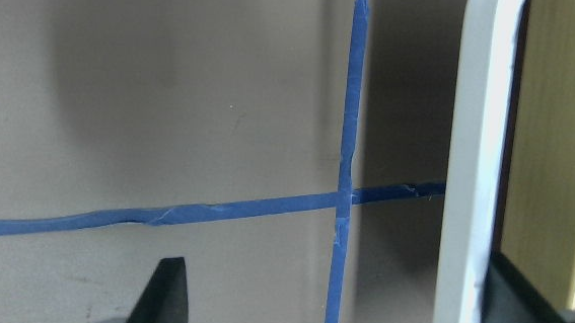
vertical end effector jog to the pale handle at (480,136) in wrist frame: up 47 mm
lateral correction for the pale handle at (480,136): right
